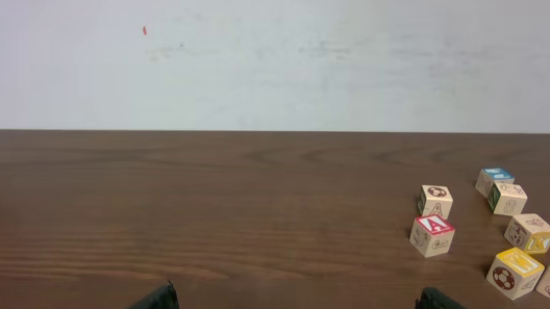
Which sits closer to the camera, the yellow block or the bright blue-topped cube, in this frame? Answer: the yellow block
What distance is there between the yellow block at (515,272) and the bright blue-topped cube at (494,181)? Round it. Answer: 6in
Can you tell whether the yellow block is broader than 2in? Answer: no
